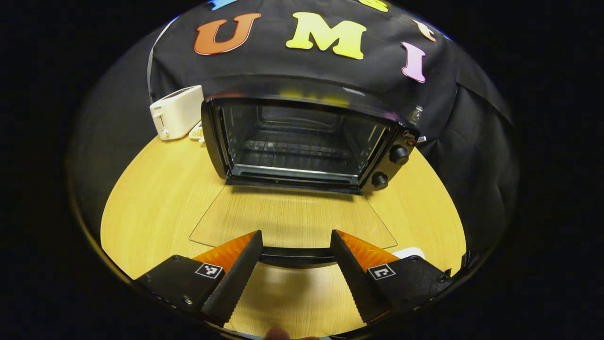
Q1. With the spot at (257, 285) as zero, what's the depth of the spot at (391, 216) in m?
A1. approximately 0.108 m

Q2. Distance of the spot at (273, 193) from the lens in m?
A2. approximately 0.269 m

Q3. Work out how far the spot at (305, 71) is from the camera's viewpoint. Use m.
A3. approximately 0.451 m

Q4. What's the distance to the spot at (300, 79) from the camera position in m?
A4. approximately 0.474 m

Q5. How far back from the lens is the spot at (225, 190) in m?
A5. approximately 0.257 m

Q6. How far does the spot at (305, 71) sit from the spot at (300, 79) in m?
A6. approximately 0.041 m

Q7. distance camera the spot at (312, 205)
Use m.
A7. approximately 0.261 m

